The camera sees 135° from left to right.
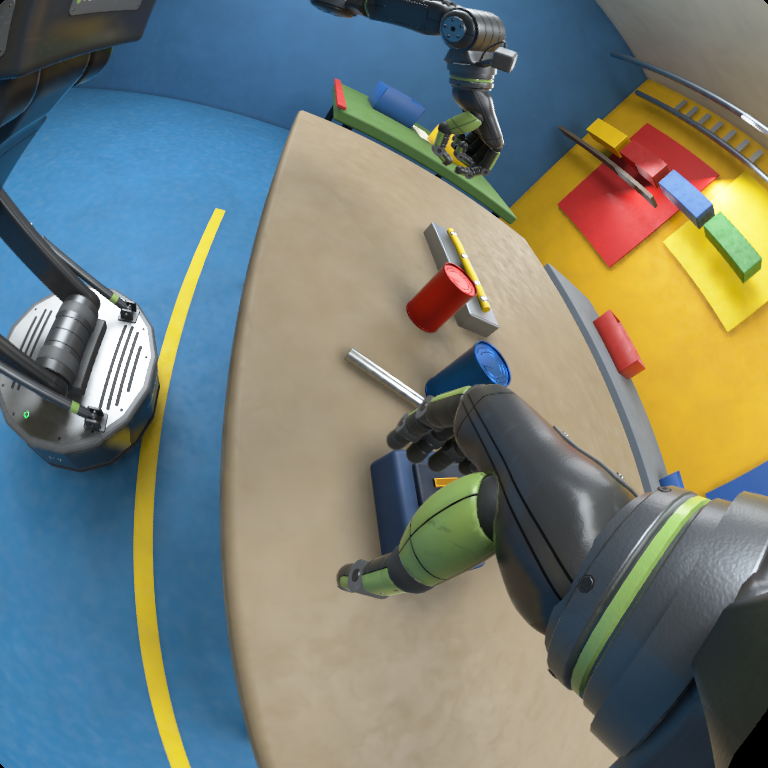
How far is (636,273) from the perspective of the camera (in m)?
2.214

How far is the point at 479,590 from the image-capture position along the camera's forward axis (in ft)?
0.979

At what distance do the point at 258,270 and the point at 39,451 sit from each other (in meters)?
0.757

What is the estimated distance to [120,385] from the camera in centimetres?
62.7

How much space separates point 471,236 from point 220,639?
4.519 ft

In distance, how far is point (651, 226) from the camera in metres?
2.018

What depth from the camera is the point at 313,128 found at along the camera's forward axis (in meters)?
0.714

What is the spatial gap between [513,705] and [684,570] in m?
0.416

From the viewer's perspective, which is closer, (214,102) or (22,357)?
(22,357)

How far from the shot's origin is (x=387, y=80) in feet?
7.069

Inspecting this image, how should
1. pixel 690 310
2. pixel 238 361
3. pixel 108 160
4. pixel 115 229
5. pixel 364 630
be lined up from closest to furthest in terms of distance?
pixel 364 630
pixel 238 361
pixel 115 229
pixel 108 160
pixel 690 310

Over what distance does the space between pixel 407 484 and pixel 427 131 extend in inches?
111.74

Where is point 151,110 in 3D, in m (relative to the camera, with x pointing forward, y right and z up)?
(1.558, -1.992, 2.343)

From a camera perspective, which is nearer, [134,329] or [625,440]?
[134,329]

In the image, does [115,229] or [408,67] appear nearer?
[115,229]

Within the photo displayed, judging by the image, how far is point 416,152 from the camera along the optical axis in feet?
4.577

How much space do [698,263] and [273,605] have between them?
3255 mm

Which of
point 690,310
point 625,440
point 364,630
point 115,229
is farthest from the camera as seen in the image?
point 690,310

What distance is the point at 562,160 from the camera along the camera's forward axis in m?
2.919

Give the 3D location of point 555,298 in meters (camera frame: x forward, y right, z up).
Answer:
(1.091, 0.651, 0.325)

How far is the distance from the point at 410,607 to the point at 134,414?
0.754 m

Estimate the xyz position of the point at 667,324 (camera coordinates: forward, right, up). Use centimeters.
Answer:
(195.1, 235.4, 49.4)

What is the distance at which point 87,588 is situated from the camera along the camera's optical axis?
19.39 inches
